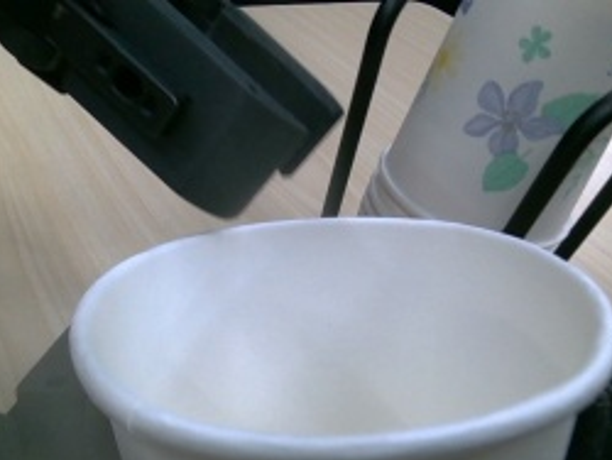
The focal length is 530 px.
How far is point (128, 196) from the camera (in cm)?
27.1
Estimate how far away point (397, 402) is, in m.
0.09
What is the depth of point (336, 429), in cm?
9.4
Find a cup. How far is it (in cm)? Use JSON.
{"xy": [341, 368], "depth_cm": 9.3}
